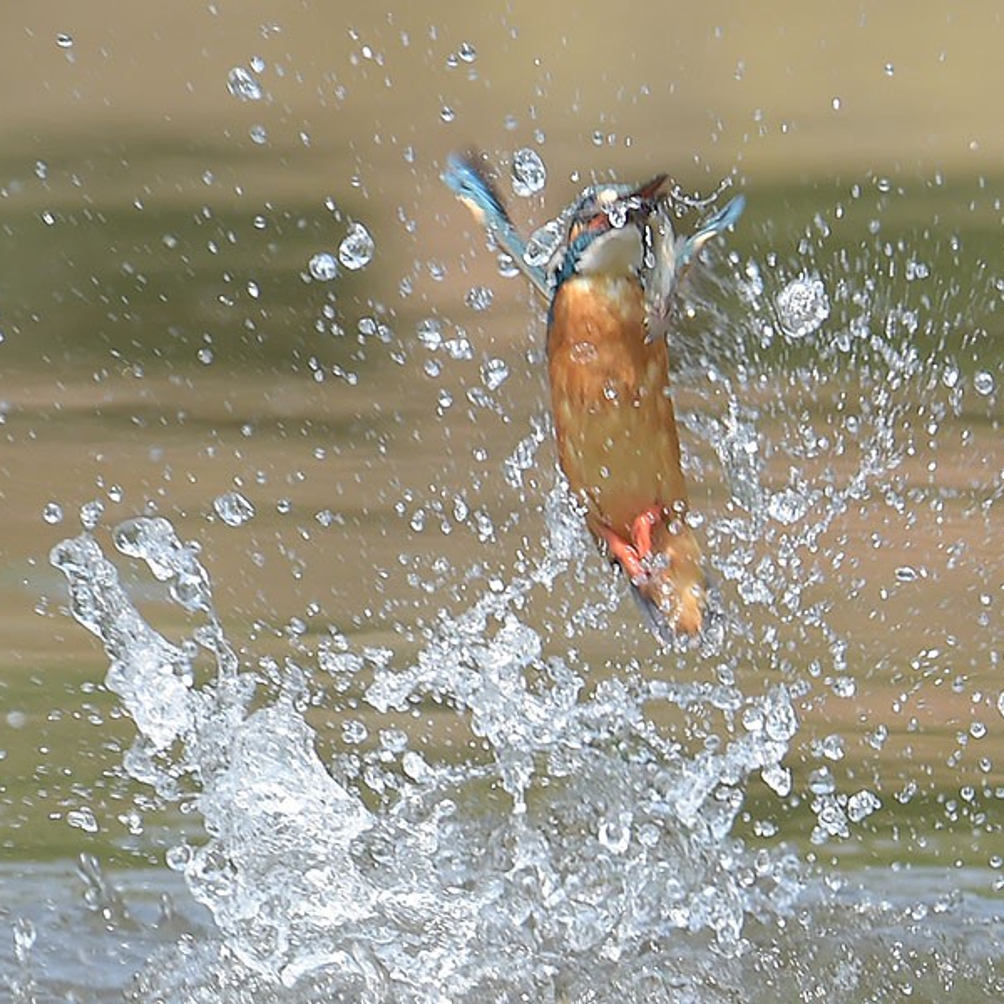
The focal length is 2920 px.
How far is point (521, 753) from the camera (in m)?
1.04
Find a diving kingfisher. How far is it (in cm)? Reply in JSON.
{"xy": [618, 377], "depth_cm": 83.8}
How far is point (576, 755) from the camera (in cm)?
107.8
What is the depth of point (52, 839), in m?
1.14
